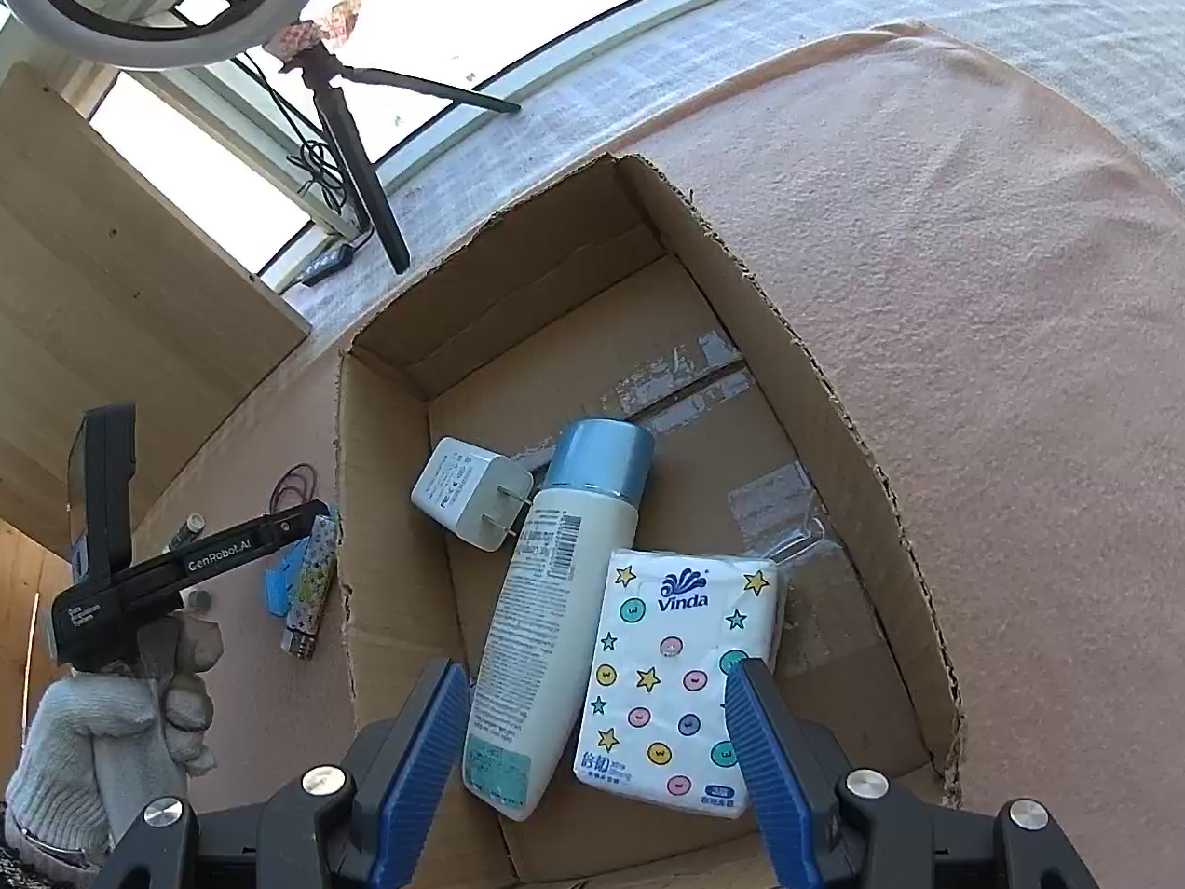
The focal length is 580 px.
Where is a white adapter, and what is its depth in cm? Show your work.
Location: (474, 491)
Edge pixels: (451, 530), (492, 453)
Size in pixels = √((492 − 451)² + (530 − 453)²) = 87 px
Real size ≈ 3.3 cm
Distance = focal length × real size ÷ size in pixels = 580 × 3.3 ÷ 87 = 22.0 cm
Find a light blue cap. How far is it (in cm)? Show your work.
Location: (598, 453)
Edge pixels: (555, 448), (648, 467)
Size in pixels = √((648 − 555)² + (467 − 448)²) = 95 px
Real size ≈ 3.5 cm
Distance = focal length × real size ÷ size in pixels = 580 × 3.5 ÷ 95 = 21.4 cm
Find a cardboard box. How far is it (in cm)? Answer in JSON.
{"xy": [592, 297], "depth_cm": 26.7}
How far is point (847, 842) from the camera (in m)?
0.066
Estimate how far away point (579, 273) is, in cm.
25.7
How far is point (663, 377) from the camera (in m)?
0.230
